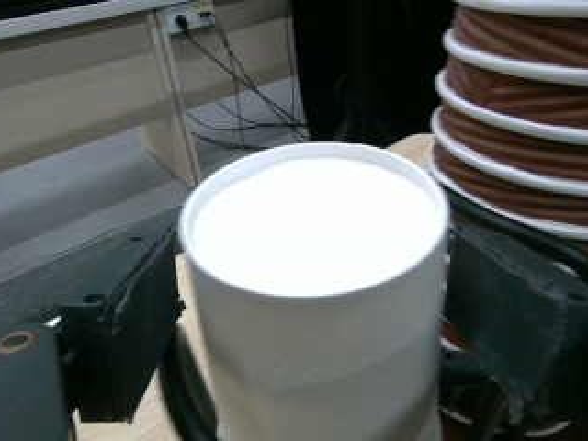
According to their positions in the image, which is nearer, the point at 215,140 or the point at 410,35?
the point at 410,35

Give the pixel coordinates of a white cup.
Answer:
(315,276)

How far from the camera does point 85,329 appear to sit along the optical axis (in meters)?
0.07

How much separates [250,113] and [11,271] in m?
1.07

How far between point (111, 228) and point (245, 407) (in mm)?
1490

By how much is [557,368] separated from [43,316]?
1.36 m

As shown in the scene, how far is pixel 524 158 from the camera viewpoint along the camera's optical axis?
11.3cm

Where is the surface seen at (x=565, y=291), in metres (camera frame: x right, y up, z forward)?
(0.048, -0.012, 0.071)

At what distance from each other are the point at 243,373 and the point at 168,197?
154.2 centimetres

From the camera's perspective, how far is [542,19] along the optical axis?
98 millimetres

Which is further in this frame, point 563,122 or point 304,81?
point 304,81

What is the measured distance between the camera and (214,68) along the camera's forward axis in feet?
4.62

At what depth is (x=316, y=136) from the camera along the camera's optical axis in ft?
4.53

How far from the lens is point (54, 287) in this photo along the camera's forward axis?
1.24 meters

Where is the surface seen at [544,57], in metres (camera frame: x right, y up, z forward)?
(0.062, 0.040, 0.100)

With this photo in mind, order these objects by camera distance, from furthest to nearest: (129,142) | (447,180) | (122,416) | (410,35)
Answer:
1. (129,142)
2. (410,35)
3. (447,180)
4. (122,416)

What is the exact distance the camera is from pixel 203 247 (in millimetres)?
80

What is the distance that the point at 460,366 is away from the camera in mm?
118
